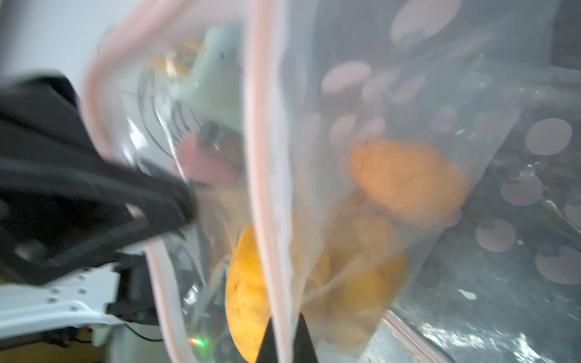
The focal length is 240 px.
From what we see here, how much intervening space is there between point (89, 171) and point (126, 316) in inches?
11.47

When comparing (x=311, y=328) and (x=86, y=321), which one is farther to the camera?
(x=86, y=321)

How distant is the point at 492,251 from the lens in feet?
0.616

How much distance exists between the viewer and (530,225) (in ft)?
0.588

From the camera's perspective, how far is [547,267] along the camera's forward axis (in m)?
0.166

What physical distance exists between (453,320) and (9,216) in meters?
0.272

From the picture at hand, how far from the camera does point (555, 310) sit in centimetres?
15.8

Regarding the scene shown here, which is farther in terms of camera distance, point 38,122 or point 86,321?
point 86,321

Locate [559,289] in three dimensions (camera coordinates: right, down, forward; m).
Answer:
(0.182, 0.068, 0.160)

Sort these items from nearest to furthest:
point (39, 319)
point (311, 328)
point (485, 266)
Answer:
1. point (311, 328)
2. point (485, 266)
3. point (39, 319)

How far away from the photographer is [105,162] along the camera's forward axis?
0.076m

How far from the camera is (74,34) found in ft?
1.271

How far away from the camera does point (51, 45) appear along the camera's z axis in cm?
37.9

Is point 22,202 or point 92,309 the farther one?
point 92,309

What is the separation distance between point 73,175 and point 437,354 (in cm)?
25.8

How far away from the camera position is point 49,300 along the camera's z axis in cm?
26.1

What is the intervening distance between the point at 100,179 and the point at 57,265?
0.163 feet

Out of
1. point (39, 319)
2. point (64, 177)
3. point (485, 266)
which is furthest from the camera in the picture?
point (39, 319)

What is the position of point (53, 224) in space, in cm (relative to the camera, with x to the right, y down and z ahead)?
(-9.6, 1.6, 9.2)

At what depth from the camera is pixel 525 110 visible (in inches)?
8.01

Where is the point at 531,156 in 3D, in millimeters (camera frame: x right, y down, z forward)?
(191, -18, 192)

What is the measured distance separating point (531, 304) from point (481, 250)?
42 millimetres

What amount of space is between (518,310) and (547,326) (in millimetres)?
15
